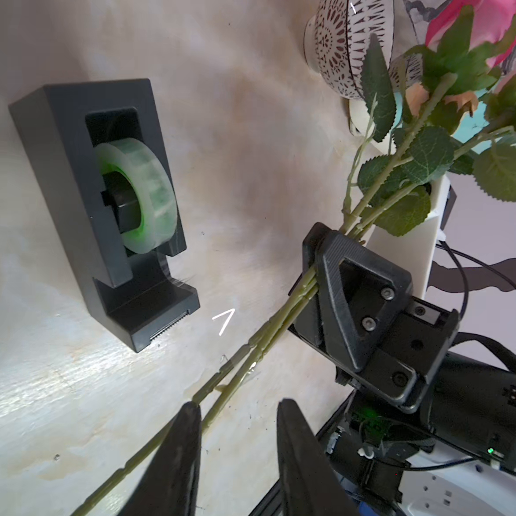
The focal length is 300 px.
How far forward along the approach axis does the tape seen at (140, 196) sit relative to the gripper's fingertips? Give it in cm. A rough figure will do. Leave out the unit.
6
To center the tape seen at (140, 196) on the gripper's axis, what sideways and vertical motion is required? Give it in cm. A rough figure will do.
left: 4; up: 5
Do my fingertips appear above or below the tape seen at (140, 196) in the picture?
below
